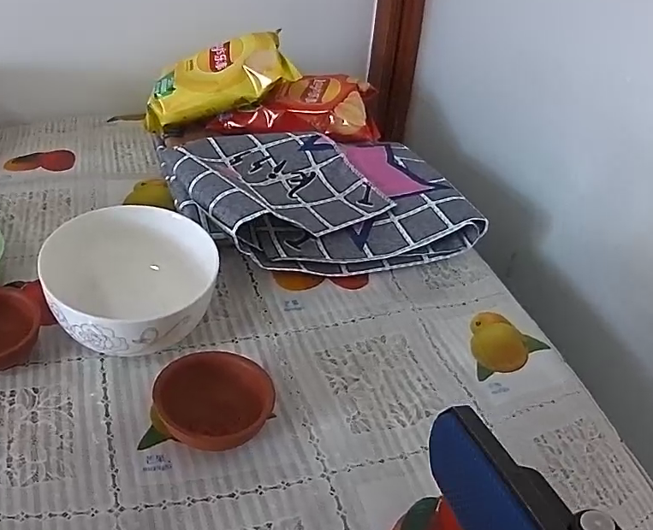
Is the camera more than 400 mm away from the spot at pixel <62, 400>?
1: No
2: Yes
Answer:
1
Who is nearer to the camera, the spot at pixel <66, 180> or the spot at pixel <294, 261>?
1: the spot at pixel <294, 261>
2: the spot at pixel <66, 180>
Answer:
1
hey which is further back, the spot at pixel <38, 345> or the spot at pixel <443, 281>
1: the spot at pixel <443, 281>
2: the spot at pixel <38, 345>
Answer:
1
From where the camera is, is the spot at pixel <151, 384> the more distant one compared to the spot at pixel <195, 32>?
1: No
2: Yes
Answer:
1
Can you measure the spot at pixel <294, 261> to the spot at pixel <151, 384>?
1: 311 mm
2: 622 mm
3: 156 mm
4: 78 mm
Answer:
3
What's the 3D distance the spot at pixel <62, 400> to the spot at pixel <195, 32>?
1: 280 mm
2: 536 mm
Answer:
2
In the actual world, the spot at pixel <66, 180> is how far from the spot at pixel <38, 345>?
1: 110 mm
2: 237 mm
3: 51 mm
Answer:
2
